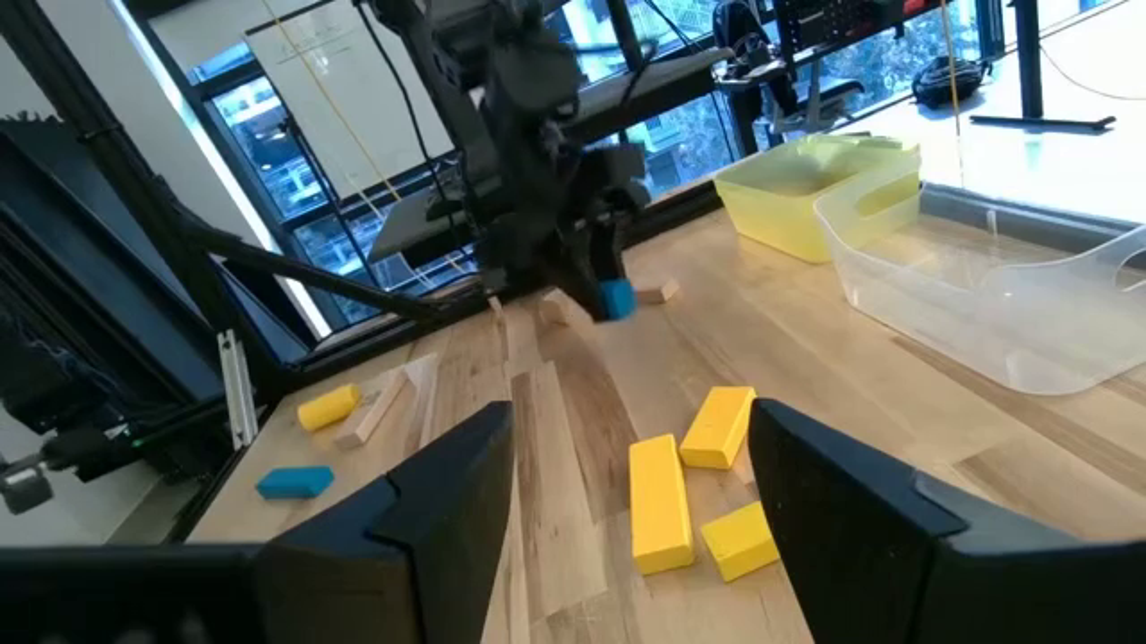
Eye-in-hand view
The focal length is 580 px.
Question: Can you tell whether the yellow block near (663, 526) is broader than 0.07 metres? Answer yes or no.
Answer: No.

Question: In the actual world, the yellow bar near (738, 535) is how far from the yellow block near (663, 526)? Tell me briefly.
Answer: Between the yellow bar near (738, 535) and the yellow block near (663, 526), the distance is 0.043 metres.

